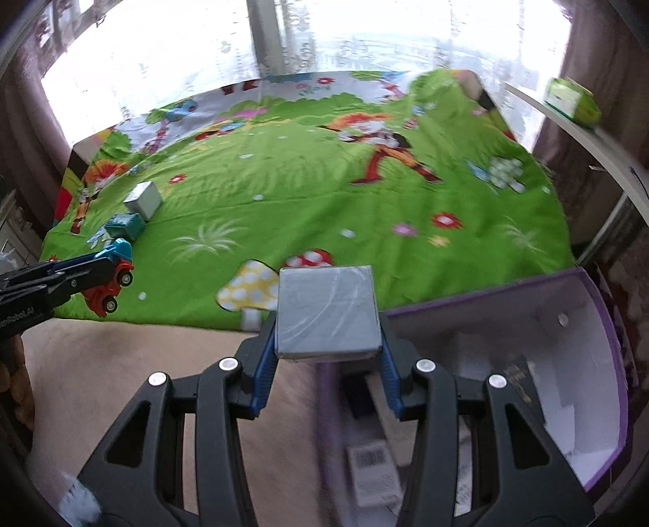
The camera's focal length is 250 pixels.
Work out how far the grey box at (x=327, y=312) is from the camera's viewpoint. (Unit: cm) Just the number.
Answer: 10.1
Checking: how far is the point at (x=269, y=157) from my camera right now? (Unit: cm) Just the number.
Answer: 35.3
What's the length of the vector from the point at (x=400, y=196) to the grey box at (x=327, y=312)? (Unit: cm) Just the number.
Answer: 20.8
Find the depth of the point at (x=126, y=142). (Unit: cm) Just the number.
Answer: 44.8
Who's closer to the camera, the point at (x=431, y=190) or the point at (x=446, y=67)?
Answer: point at (x=431, y=190)
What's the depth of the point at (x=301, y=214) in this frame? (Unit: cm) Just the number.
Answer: 26.3
